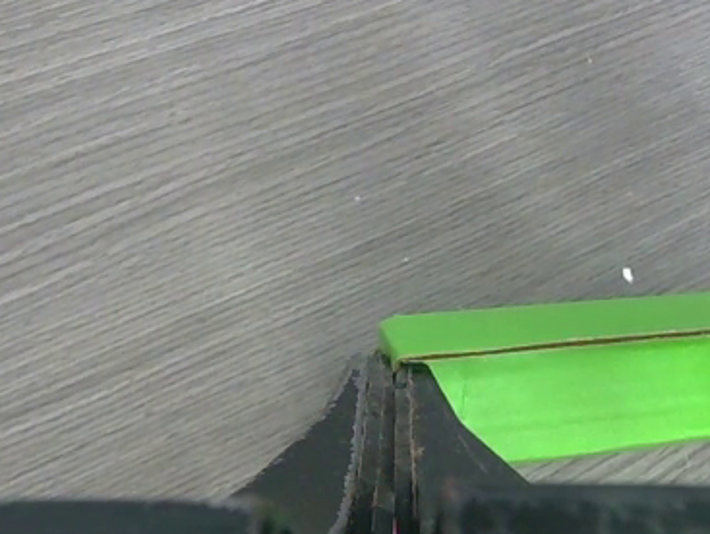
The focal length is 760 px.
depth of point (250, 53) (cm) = 26.2
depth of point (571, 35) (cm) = 28.2
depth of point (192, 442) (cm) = 22.0
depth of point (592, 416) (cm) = 15.4
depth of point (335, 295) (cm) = 23.9
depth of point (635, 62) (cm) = 28.2
